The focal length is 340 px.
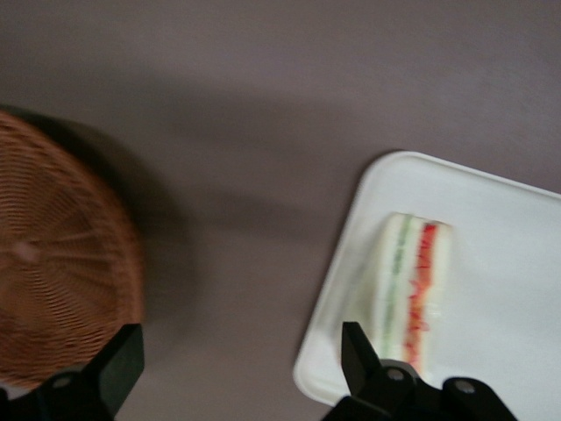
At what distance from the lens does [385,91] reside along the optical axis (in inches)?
10.16

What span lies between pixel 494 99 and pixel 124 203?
0.328 metres

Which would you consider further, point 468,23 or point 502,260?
point 502,260

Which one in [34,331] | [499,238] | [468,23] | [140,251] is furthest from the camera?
[34,331]

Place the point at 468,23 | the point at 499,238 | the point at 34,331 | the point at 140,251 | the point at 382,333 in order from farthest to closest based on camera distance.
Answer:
1. the point at 34,331
2. the point at 140,251
3. the point at 382,333
4. the point at 499,238
5. the point at 468,23

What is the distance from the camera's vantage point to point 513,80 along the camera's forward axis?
24.2 centimetres

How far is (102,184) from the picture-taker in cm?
28.7

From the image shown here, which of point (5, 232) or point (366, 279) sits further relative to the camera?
point (5, 232)

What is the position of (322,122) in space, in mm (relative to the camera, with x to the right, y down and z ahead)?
(32, -75, 274)

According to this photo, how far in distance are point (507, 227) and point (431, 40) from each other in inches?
6.20

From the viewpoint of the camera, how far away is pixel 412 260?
291 millimetres

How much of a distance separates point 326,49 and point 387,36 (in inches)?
1.77

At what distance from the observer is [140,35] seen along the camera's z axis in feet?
0.905

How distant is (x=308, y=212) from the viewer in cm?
30.0

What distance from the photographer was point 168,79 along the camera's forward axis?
0.930ft

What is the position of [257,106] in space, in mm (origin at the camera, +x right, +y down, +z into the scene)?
(-21, -89, 278)

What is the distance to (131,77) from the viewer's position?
28.8cm

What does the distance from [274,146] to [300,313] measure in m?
0.163

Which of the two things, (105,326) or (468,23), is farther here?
(105,326)

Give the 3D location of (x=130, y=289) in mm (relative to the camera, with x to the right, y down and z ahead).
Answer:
(-131, 64, 290)

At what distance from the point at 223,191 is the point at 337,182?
0.102 meters

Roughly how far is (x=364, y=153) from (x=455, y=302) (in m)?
0.156

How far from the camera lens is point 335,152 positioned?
279 millimetres
